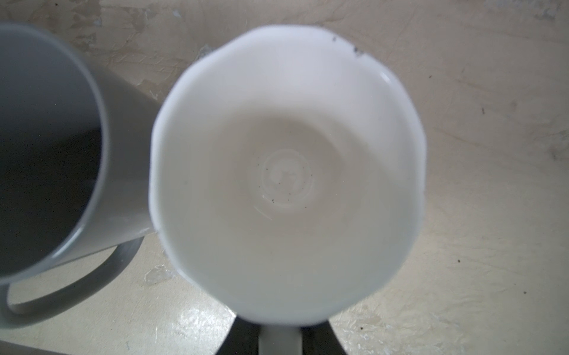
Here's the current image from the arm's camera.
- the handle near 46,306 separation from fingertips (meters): 0.12
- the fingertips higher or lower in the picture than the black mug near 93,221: lower
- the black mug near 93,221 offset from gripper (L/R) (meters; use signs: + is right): -0.06
